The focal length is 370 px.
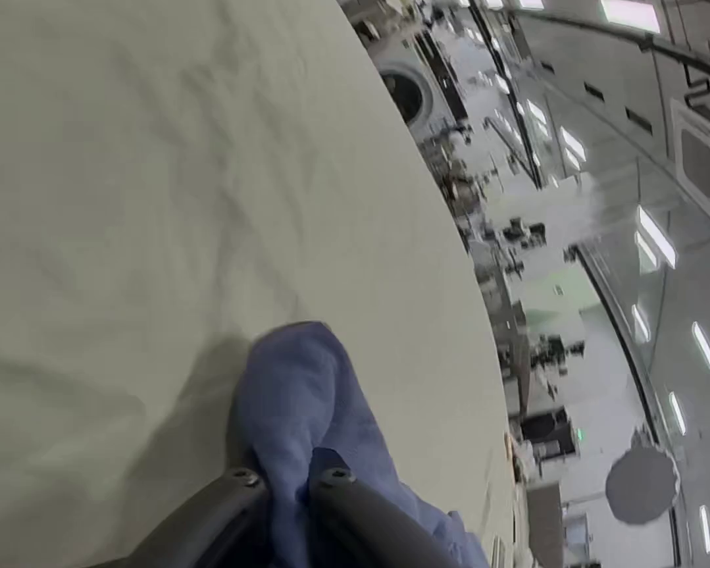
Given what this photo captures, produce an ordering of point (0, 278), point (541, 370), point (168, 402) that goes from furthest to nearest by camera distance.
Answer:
1. point (541, 370)
2. point (168, 402)
3. point (0, 278)

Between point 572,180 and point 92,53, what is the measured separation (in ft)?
28.275

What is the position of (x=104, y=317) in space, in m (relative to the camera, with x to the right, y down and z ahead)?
(-0.062, 0.008, 0.078)

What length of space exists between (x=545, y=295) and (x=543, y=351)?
1493 mm

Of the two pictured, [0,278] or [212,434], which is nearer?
[0,278]

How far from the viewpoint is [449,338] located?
498mm

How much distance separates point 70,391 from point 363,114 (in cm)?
46.0

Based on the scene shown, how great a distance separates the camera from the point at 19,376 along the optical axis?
0.054m

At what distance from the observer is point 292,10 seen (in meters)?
0.330

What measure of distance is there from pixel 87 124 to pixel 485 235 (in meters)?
5.704

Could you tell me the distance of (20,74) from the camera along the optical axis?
6.2cm

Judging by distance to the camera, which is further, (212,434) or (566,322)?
(566,322)

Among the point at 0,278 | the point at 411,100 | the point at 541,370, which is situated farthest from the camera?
the point at 541,370

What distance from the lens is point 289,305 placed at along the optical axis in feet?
0.523

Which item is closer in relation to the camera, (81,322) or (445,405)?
(81,322)

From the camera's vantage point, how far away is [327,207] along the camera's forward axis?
23.1 centimetres

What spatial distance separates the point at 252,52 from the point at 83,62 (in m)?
0.140

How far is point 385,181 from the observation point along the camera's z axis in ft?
1.369

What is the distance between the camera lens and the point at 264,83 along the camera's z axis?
20.1cm

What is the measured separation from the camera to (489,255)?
5622 millimetres

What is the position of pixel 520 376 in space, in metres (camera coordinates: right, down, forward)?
(1.349, 0.726, 2.780)

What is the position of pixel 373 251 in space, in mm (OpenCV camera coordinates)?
(15, -25, 292)

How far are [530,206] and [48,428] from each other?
26.795ft
